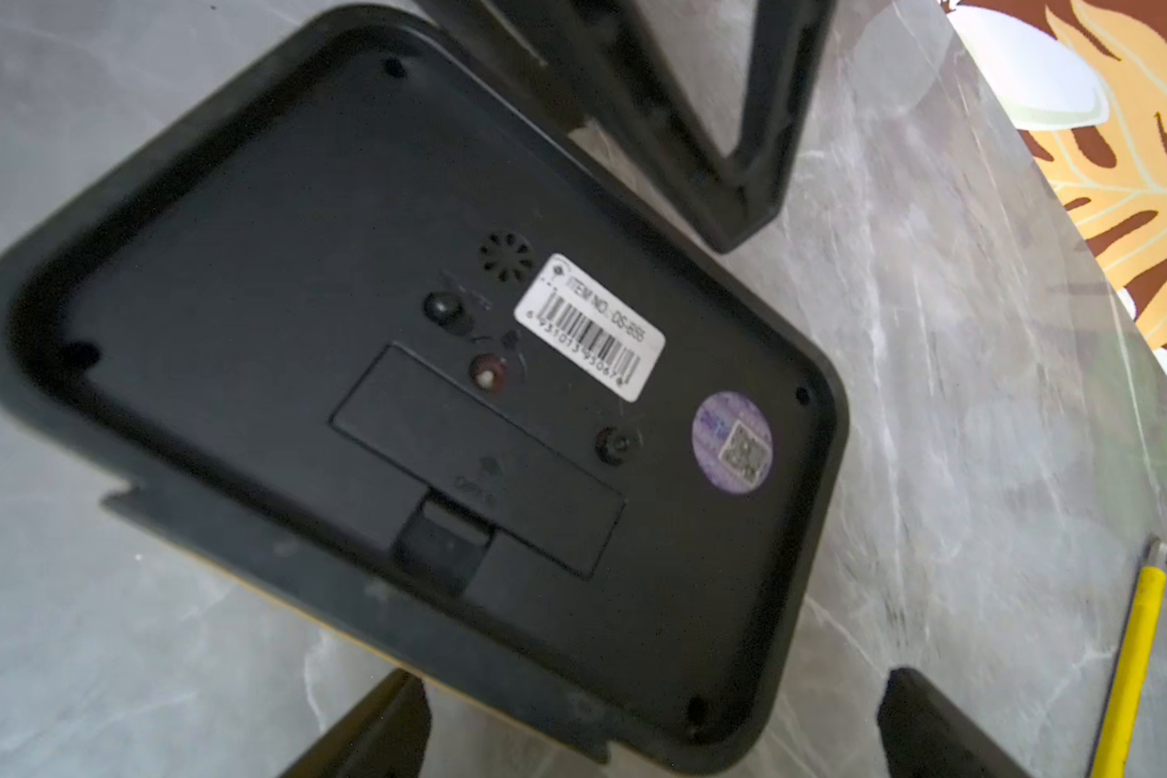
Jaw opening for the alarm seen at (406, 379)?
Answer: Approx. 4.0 inches
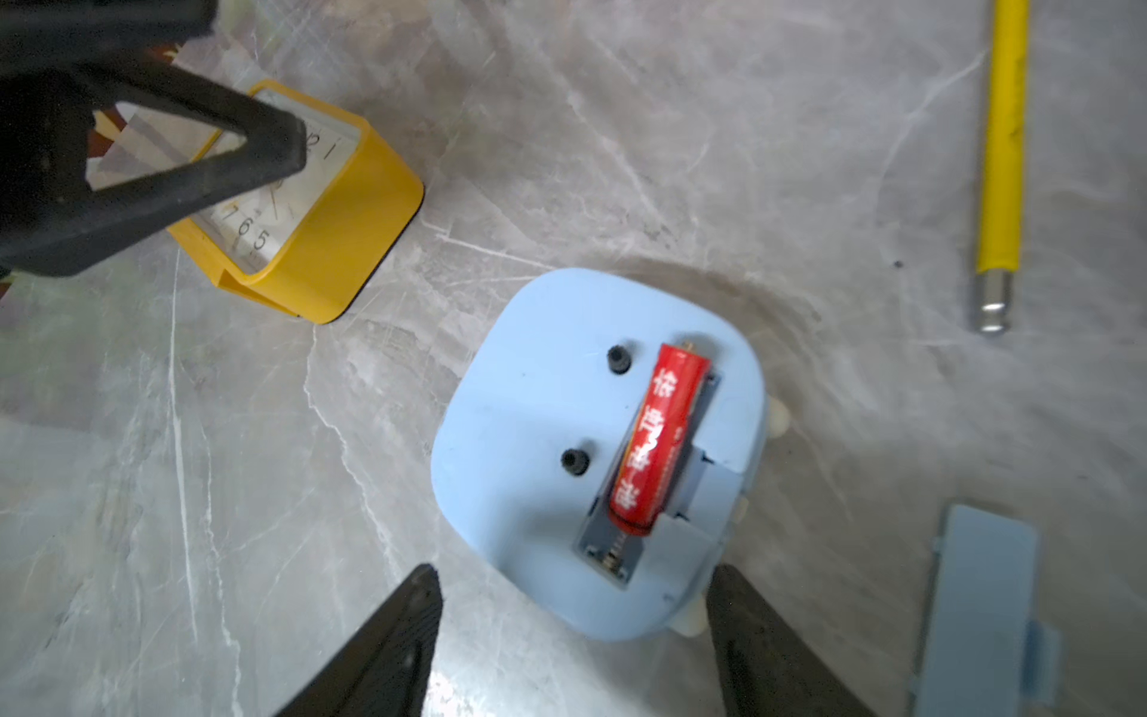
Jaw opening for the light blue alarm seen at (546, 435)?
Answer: Approx. 3.5 inches
